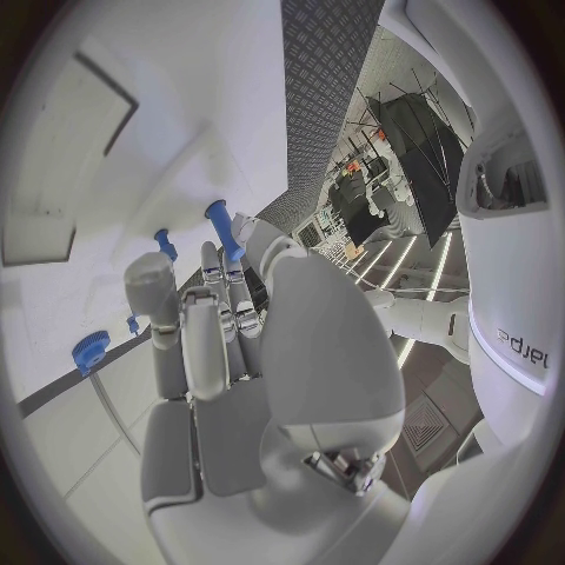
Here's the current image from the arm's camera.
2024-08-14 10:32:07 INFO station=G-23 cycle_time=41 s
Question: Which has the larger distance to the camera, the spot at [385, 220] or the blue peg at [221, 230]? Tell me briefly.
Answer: The spot at [385, 220] is further away.

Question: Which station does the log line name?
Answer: The log line names station G-23.

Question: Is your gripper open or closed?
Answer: Partly closed

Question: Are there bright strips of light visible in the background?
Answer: Yes, there are bright strips of light in the background.

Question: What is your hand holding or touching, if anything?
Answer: A blue peg-like part

